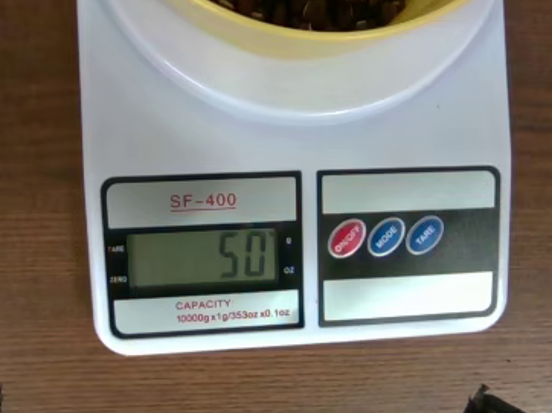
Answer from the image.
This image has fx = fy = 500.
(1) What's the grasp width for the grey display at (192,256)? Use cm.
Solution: 1.8 centimeters, roughly.
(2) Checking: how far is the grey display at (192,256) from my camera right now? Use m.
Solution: About 0.172 meters.
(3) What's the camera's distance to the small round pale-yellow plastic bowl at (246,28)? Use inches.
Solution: Its depth is about 4.4 inches.
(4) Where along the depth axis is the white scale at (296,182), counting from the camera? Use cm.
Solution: Its depth is about 17.2 centimeters.
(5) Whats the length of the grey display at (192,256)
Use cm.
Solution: It's about 5.0 centimeters long.
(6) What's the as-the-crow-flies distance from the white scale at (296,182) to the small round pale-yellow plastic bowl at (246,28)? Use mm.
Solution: Straight line: 69 millimeters.
